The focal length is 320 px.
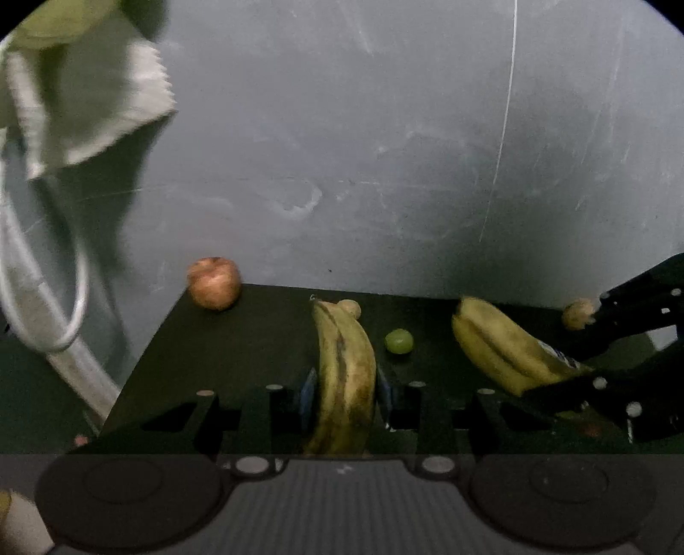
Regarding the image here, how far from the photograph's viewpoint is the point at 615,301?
15.1cm

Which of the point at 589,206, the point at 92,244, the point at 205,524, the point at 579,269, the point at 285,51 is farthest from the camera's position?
the point at 92,244

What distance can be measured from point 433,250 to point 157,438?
0.33 metres

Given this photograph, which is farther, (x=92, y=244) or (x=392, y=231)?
(x=92, y=244)

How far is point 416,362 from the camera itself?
0.31m

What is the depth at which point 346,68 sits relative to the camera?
22.9 cm

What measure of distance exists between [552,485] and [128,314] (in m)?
0.62

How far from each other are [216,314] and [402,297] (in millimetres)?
225

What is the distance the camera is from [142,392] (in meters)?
0.26

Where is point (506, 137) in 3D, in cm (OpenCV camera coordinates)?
(15.3, -15.3, 25.1)

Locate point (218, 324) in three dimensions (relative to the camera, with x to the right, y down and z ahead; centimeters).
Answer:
(-14.7, 3.3, 34.1)

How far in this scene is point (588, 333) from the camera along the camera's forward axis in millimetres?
154

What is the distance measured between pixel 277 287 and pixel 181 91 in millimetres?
265

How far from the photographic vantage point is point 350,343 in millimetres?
151

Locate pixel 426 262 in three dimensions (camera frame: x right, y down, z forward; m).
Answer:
(0.090, -0.038, 0.355)

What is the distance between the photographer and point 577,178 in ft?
0.85

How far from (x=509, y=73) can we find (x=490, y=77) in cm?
2.1

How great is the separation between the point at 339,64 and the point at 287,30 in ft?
0.20

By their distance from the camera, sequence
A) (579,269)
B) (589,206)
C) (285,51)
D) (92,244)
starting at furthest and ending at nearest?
(92,244) → (579,269) → (589,206) → (285,51)

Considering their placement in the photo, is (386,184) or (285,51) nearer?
(285,51)

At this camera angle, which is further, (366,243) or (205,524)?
(366,243)

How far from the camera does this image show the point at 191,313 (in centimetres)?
35.4

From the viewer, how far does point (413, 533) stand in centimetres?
3.7
